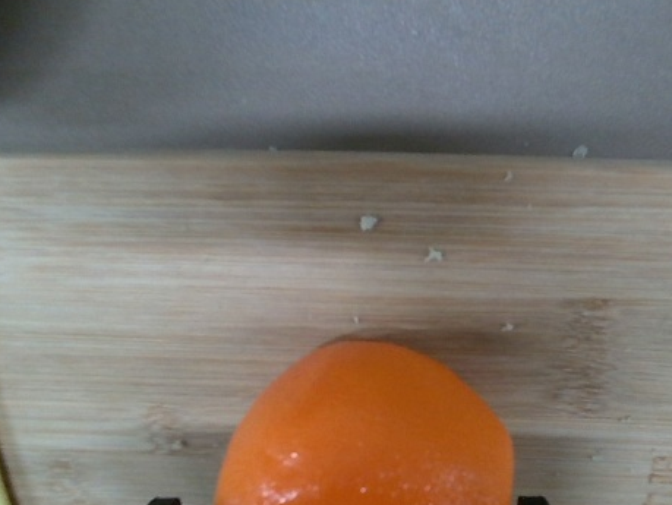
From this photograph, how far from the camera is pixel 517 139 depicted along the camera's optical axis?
152mm

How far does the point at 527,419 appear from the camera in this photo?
15.9 centimetres

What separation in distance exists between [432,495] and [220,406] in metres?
0.079

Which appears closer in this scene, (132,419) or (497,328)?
(497,328)

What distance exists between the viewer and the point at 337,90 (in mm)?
155

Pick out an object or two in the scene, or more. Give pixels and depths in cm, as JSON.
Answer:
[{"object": "small round bright orange fruit", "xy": [363, 486], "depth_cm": 11.3}]

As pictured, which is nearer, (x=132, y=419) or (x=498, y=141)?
(x=498, y=141)

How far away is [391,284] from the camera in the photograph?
6.03 inches

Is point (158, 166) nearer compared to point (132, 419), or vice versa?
point (158, 166)

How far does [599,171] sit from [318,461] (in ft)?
0.319

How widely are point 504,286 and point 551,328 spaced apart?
0.060ft

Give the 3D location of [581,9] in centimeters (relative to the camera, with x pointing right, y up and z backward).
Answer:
(6.2, 6.1, -14.2)

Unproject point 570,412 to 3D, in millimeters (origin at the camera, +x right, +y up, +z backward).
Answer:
(68, -46, -157)

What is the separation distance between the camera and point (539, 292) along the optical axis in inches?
5.83

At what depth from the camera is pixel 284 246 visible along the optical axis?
0.154 m

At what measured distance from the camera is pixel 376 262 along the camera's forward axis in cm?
15.2

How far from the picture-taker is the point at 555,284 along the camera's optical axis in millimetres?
147

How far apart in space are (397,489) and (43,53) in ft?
0.474
